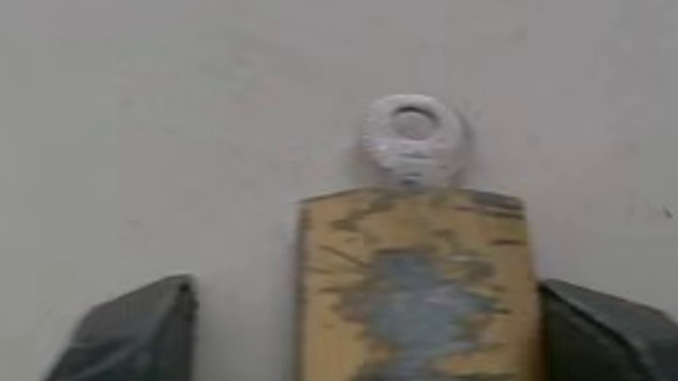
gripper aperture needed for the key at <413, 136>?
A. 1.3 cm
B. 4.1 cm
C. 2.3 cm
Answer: A
